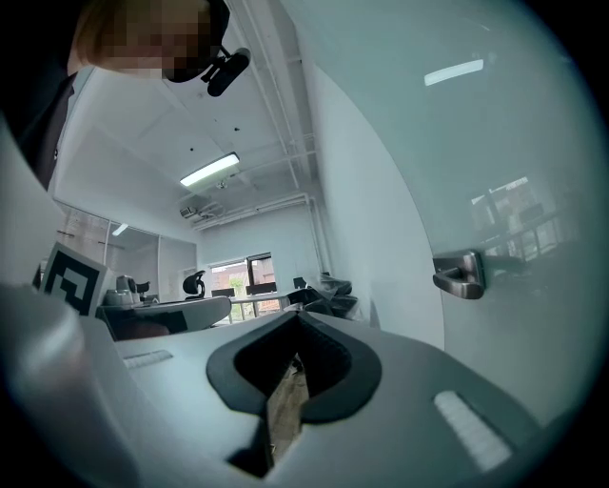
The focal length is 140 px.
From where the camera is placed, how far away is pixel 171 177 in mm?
2702

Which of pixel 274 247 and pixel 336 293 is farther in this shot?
pixel 274 247

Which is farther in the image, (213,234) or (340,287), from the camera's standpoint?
(213,234)

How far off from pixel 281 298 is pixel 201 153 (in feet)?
11.718

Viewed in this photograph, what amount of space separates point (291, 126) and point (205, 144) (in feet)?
5.745

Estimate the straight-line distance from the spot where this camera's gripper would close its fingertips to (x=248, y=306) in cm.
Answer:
407.6

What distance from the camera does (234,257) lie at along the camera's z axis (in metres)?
3.758

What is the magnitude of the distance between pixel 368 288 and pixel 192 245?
4.465 m

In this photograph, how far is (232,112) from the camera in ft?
5.917

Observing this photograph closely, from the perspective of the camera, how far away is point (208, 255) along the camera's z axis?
3897mm

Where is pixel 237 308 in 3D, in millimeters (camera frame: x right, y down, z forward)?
(-1662, 1757, 3406)

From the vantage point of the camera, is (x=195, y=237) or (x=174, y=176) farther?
(x=195, y=237)

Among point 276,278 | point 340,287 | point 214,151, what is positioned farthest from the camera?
point 276,278

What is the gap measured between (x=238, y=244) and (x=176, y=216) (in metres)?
1.894

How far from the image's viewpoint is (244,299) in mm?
3100

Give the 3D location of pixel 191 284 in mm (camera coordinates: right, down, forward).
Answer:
(-784, 312, 871)

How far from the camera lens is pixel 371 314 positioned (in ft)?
3.968

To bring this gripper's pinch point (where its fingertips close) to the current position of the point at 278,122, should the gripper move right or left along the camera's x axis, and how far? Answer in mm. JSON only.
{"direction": "left", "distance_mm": 389}

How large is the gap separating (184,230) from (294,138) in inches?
143.94

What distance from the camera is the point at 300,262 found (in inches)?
134.04

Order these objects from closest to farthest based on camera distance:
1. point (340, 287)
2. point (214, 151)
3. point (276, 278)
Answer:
point (340, 287) → point (214, 151) → point (276, 278)

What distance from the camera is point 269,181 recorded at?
3.778 metres

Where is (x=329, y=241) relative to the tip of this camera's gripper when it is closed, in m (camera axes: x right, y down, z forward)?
(0.682, -0.041, 3.252)

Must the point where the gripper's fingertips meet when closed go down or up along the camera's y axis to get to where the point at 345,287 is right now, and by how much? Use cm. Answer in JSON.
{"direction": "down", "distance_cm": 37.7}

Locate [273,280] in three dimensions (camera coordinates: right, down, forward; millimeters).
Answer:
(-693, 998, 3540)

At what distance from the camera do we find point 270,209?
11.865 ft

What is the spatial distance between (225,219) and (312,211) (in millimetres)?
2339
